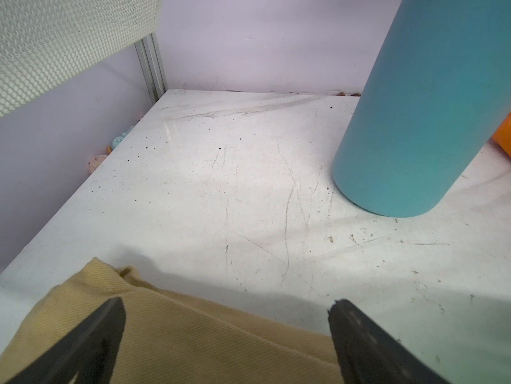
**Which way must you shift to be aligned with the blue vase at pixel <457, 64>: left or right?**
The answer is right.

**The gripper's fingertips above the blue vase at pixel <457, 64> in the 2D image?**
No.

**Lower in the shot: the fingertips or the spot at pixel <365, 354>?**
The spot at pixel <365, 354> is lower in the shot.

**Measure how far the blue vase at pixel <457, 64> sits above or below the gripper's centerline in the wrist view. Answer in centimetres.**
Offset is 9.3 centimetres up.

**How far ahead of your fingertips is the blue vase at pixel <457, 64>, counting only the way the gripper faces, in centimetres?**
8.7 centimetres.

